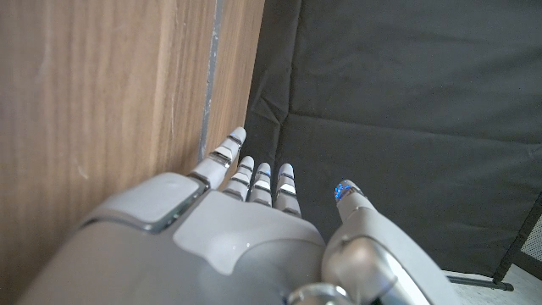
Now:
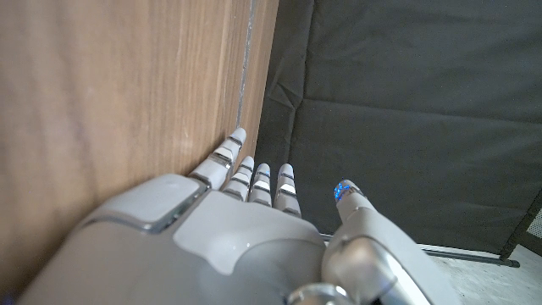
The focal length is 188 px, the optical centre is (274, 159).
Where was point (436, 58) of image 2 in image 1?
[423, 75]
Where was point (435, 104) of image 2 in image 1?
[424, 122]
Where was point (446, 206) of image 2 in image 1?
[437, 226]
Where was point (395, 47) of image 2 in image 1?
[382, 64]
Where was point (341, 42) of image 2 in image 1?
[327, 57]
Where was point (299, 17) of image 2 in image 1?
[283, 30]
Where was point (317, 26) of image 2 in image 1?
[302, 40]
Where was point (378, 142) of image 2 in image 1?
[367, 160]
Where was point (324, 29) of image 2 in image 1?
[310, 43]
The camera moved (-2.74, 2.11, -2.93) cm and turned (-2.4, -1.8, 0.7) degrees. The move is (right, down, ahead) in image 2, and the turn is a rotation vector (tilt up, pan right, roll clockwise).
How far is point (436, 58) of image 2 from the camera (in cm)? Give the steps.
Same point in image 1: (423, 75)
Lens distortion: small, but non-square pixels can throw off triangulation
Depth by eye ≈ 44.7 cm
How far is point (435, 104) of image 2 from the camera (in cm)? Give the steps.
Same point in image 1: (424, 122)
Lens distortion: small
Corrected for the turn = (424, 122) rotated by (2.4, 1.8, -0.7) degrees = (435, 111)
Disparity in y = 111 - 104 = 7 px, too small to triangulate
Depth by eye ≈ 47.6 cm
